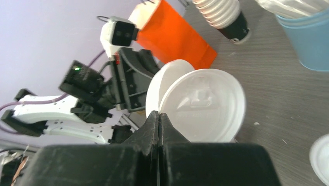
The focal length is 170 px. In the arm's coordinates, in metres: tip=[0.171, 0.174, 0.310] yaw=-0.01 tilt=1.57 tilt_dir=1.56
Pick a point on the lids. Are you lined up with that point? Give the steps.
Lids: pixel (205, 104)
Spot straight below the gripper: (278, 175)
Error right in the image ≈ 0.026 m (measured parallel to the ground, though from here the point appears left of the landing spot)
Error up in the image ≈ 0.016 m
Image right, in the arm's axes = (cos(yaw), sin(yaw)) = (cos(-0.01), sin(-0.01)) = (1.000, -0.010)
Image up, in the arm's axes = (-sin(yaw), cos(yaw)) = (0.010, 1.000)
Move = error right × image right + error up × image up = 0.026 × (1.000, -0.010) + 0.016 × (0.010, 1.000) = (0.026, 0.016) m
New position = tip + move = (0.171, 0.174) + (0.026, 0.016) = (0.197, 0.190) m
Distance to move = √(0.026² + 0.016²) = 0.031 m
Lined up (within 0.02 m)? 0.031 ≥ 0.02, so no
